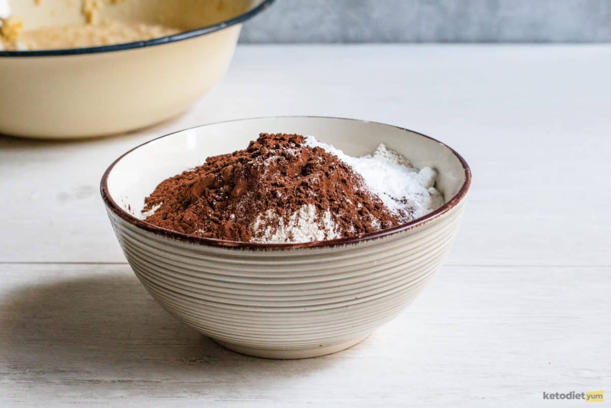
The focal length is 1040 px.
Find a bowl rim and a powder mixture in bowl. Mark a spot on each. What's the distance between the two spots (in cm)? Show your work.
Bowl rim: pixel (283, 246), depth ≈ 40.0 cm
Powder mixture in bowl: pixel (294, 192), depth ≈ 44.7 cm
Difference across the image ≈ 2.2 cm
Depth difference = 44.7 − 40.0 = 4.7 cm
Distance = √(difference across the image² + depth difference²) = √(2.2² + 4.7²) = 5.2 cm
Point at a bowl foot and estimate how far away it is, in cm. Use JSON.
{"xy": [291, 352], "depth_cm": 45.8}
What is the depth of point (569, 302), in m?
0.517
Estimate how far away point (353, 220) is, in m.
0.443
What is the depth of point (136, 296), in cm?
52.6
